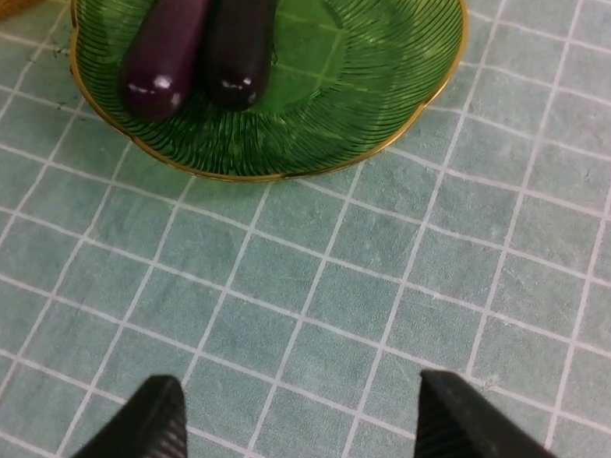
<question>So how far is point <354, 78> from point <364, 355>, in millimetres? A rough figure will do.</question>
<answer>186</answer>
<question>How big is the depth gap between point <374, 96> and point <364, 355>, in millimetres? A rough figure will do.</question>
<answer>67</answer>
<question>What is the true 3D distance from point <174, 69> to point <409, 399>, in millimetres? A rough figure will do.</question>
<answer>239</answer>
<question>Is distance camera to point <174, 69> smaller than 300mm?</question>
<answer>nope</answer>
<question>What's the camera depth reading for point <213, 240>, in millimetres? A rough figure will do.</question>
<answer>425</answer>
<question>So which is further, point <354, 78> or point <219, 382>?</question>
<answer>point <354, 78></answer>
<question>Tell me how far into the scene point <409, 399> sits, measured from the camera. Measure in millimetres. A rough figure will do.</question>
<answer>384</answer>
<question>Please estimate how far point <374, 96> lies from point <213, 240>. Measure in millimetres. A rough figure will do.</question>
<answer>141</answer>
